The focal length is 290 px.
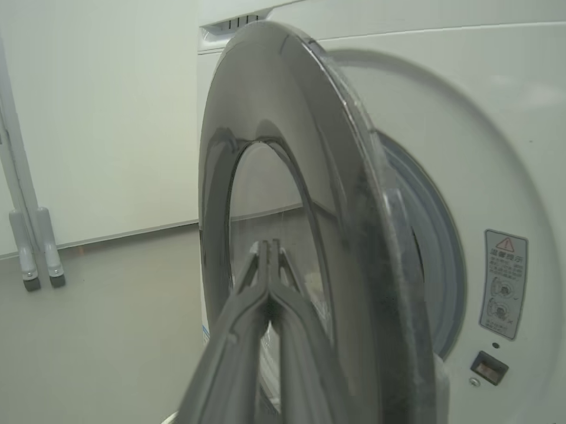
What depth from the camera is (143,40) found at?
3.451 feet

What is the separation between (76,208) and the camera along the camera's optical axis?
112.2cm

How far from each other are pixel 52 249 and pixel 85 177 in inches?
11.54

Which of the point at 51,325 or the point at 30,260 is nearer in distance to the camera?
the point at 51,325

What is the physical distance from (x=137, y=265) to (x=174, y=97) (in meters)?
0.697

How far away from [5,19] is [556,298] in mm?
1383

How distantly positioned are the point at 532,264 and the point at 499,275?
0.025 metres

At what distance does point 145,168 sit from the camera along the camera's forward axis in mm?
1216

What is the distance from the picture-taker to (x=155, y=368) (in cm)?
72.2

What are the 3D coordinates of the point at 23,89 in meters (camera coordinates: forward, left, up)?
(0.909, 0.861, 0.407)

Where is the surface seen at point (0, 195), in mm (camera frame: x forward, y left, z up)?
(979, 1010, 60)

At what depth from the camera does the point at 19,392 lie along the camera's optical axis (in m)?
0.602

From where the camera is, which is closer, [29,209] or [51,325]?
[51,325]

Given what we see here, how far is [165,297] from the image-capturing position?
97.3 centimetres

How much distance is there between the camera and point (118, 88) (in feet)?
3.486

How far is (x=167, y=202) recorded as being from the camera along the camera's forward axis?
4.335ft

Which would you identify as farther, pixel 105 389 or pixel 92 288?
pixel 92 288

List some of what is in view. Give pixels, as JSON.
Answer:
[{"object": "grey gasket", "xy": [425, 235]}, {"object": "door", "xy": [273, 106]}]
